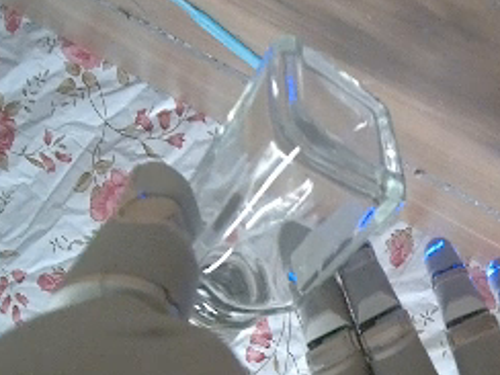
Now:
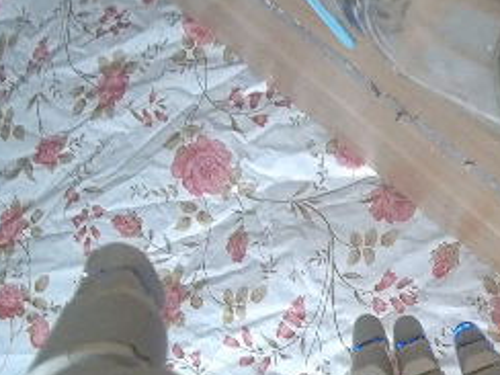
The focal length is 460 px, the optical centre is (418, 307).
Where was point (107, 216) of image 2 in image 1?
[31, 278]
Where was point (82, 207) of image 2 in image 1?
[0, 275]
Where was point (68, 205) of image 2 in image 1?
out of view
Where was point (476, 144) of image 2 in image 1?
[425, 158]
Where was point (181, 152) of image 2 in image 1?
[96, 193]
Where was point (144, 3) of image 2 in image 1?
[9, 31]
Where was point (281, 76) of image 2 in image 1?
[188, 91]
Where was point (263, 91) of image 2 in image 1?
[171, 108]
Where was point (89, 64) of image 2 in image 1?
out of view
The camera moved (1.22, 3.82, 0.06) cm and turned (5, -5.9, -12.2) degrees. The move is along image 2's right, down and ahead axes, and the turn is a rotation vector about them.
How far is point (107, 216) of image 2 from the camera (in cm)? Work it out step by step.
Match in image 1: (31, 278)
Lens distortion: small, but non-square pixels can throw off triangulation
Depth ≈ 63.3 cm
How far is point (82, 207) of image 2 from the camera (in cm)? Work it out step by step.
Match in image 1: (0, 275)
Lens distortion: small, but non-square pixels can throw off triangulation
Depth ≈ 63.8 cm
